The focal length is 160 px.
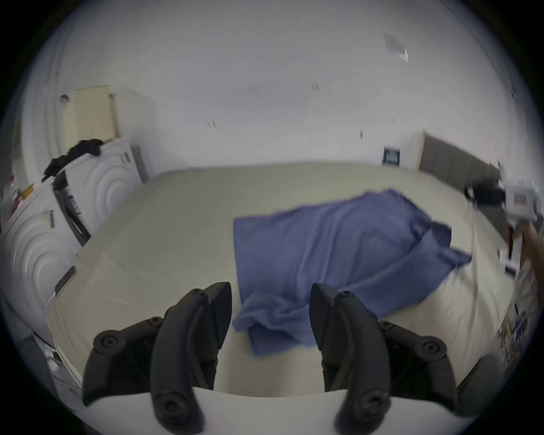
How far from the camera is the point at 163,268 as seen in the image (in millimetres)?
304

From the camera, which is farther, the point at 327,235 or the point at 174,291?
the point at 327,235

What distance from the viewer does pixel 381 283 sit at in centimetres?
24.2

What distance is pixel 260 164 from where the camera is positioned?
91.2 centimetres

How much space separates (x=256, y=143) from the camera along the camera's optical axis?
92.9 cm

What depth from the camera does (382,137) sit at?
2.894 feet

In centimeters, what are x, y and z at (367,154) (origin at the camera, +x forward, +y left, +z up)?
(96.7, -67.8, 45.5)

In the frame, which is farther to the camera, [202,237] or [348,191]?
[348,191]

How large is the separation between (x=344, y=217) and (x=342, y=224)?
0.030 meters

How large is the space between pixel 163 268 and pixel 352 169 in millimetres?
959

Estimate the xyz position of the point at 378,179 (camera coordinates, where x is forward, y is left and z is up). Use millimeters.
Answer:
(692, -545, 200)

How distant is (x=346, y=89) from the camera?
71.7 centimetres

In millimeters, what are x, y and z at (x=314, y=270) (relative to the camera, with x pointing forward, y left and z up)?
(300, -83, -103)

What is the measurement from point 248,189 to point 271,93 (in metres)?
0.637

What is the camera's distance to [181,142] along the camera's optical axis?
89.0 cm

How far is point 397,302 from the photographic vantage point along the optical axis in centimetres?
21.0

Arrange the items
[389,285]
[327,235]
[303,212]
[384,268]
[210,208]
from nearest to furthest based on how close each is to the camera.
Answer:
[389,285]
[384,268]
[327,235]
[303,212]
[210,208]

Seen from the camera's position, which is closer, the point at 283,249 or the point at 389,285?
the point at 389,285

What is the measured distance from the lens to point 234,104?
30.75 inches

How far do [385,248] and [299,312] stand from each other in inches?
9.78

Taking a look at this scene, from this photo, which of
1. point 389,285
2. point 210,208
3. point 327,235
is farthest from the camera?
point 210,208

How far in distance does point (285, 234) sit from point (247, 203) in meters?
0.201

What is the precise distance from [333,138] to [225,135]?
68.8 cm
